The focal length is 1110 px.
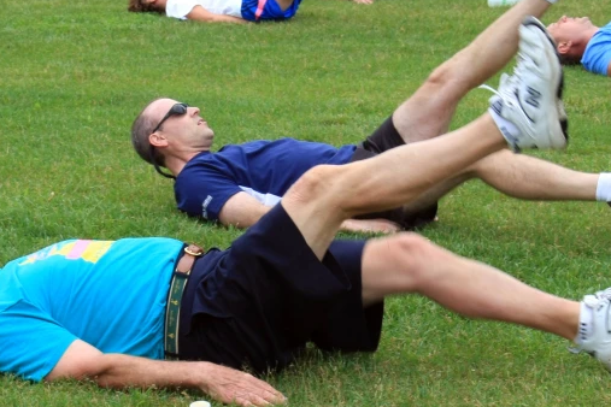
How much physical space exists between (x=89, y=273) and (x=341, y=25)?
24.2 feet

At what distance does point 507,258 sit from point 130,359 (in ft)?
7.40

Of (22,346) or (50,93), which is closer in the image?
(22,346)

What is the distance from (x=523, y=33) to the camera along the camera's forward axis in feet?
12.9

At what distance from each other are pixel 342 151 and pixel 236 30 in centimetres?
541

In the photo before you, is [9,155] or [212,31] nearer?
[9,155]

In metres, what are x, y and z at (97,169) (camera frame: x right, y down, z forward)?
(-1.35, -0.22, 7.18)

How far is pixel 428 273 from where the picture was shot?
4.12 m

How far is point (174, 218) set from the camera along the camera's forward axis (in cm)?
617

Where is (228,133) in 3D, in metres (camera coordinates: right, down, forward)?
(-0.54, -0.49, 7.71)

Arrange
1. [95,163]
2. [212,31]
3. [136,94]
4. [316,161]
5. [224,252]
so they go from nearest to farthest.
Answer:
[224,252] < [316,161] < [95,163] < [136,94] < [212,31]

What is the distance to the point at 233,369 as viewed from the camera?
4.09m

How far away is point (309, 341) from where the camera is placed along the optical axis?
461 centimetres

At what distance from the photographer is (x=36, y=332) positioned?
4.18 metres

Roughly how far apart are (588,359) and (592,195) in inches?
52.7

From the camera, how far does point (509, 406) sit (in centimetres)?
391

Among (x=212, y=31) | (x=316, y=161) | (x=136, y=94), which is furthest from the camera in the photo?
(x=212, y=31)

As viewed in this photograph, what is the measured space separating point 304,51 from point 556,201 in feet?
15.3

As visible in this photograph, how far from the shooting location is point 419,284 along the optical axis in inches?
163

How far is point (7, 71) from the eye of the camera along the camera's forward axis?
32.5 feet

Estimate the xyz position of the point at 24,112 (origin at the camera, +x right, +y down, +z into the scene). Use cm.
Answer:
(-216, -70, 850)

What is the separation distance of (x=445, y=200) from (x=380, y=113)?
186 cm

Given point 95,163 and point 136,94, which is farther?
point 136,94
